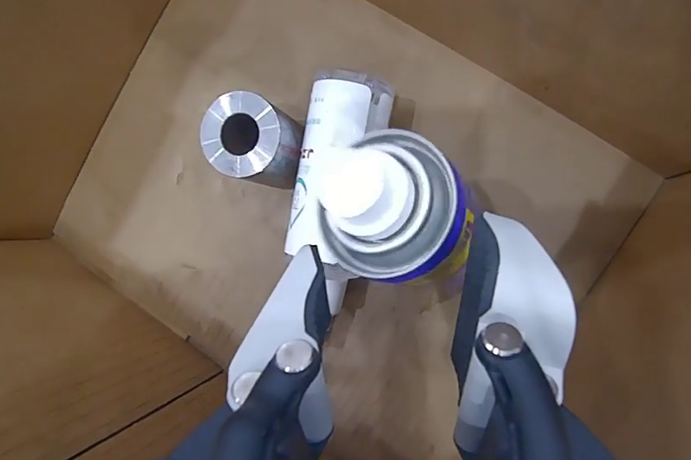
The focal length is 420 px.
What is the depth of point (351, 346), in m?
0.226
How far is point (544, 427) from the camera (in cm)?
6.8
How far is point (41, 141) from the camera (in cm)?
21.8
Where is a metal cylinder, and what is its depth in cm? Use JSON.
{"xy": [250, 139], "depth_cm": 19.5}
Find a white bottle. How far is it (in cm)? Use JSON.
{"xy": [349, 105], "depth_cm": 18.4}
